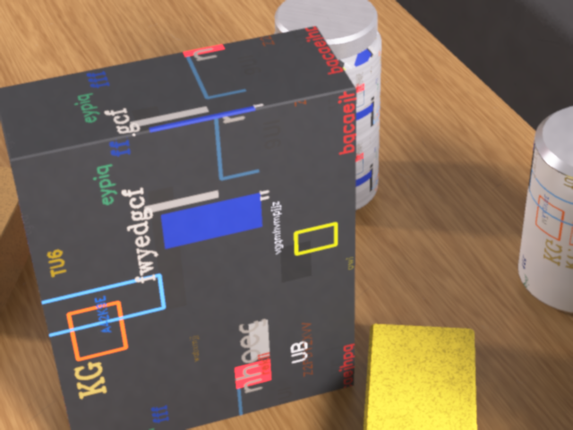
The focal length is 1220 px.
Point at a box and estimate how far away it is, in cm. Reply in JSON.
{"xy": [192, 229], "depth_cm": 59.3}
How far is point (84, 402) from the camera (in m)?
0.65
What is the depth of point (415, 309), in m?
0.75
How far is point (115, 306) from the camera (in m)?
0.61
